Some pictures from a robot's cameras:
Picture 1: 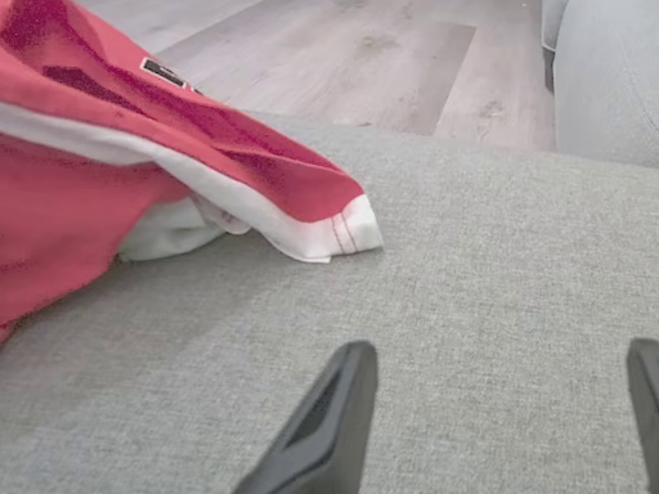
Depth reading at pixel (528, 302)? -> 9.1 inches
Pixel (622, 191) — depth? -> 12.9 inches
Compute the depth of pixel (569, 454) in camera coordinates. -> 6.7 inches
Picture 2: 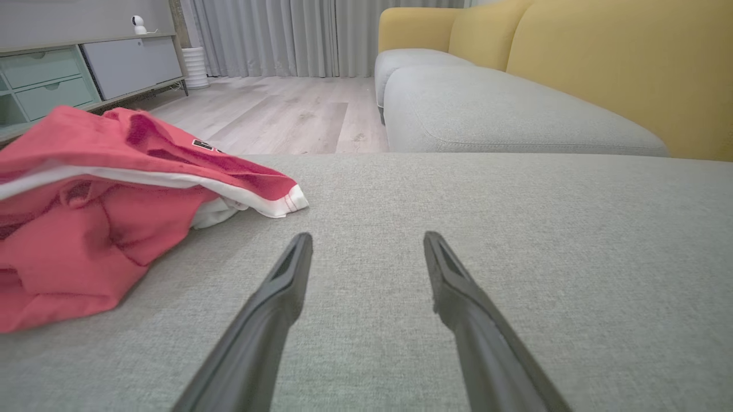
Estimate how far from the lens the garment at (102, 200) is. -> 7.1 inches
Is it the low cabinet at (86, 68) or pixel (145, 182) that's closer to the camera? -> pixel (145, 182)
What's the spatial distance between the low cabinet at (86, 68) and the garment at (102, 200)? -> 83.9 inches
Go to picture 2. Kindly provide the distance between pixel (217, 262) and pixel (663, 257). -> 13.1 inches
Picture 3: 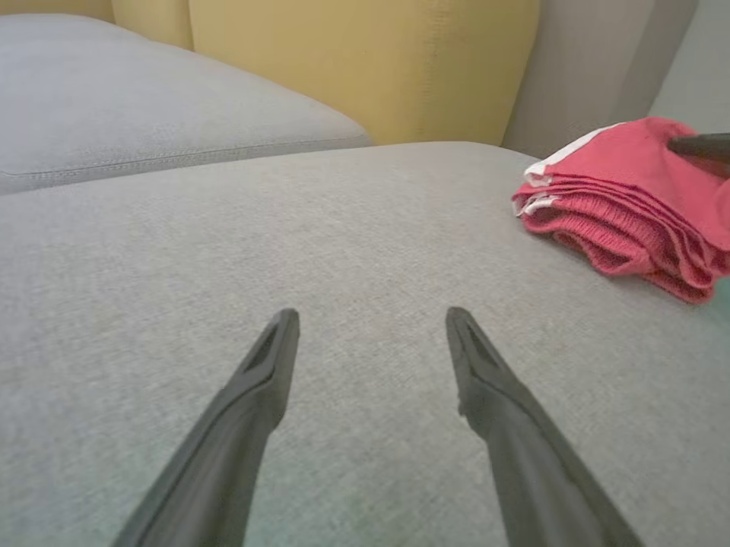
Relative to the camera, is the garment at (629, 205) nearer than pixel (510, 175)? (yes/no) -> yes
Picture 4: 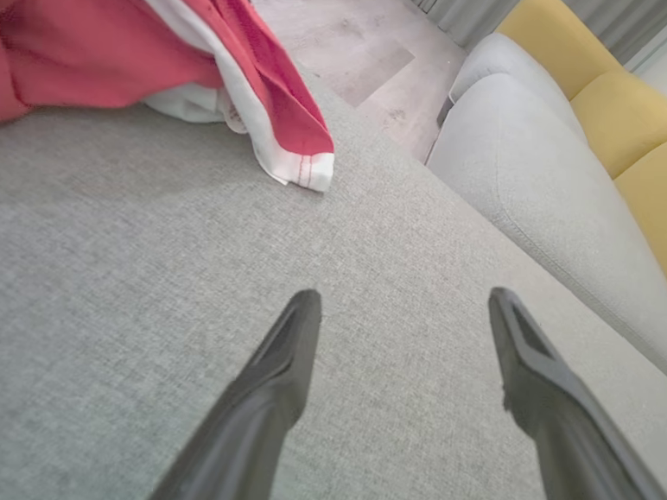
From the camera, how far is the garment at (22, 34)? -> 6.5 inches
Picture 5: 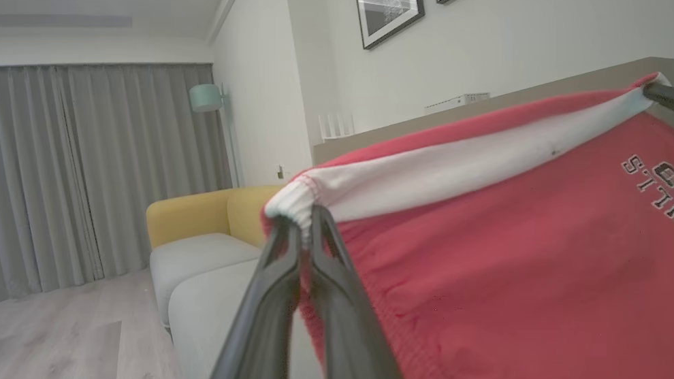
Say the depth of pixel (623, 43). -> 39.8 inches
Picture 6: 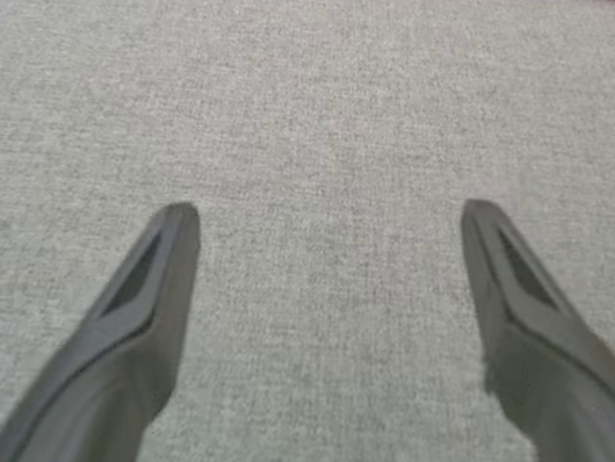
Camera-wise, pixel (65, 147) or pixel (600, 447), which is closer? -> pixel (600, 447)
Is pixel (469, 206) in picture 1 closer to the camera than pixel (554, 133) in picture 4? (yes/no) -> yes
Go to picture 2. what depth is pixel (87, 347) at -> 6.0 inches
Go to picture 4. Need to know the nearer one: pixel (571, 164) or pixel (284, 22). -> pixel (571, 164)
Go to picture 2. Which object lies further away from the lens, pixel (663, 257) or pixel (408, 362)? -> pixel (663, 257)
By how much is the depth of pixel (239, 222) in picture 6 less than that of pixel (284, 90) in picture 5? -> 79.8 inches
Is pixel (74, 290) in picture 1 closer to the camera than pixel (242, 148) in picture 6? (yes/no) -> no
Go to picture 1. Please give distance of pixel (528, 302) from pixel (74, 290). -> 6.4 inches
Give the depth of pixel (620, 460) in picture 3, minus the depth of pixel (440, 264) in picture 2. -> 2.0 inches
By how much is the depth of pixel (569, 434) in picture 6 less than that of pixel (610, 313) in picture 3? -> 5.4 inches
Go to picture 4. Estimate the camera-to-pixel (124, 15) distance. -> 6.9 inches
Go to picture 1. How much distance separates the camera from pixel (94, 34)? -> 9.3 inches
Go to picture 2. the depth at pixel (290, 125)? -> 69.1 inches
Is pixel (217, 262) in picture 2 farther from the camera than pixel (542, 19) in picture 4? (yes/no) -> no
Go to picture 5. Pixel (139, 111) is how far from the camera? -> 126.8 inches
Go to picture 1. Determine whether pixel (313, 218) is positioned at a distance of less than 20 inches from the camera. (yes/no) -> yes
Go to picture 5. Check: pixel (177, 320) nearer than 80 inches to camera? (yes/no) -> yes
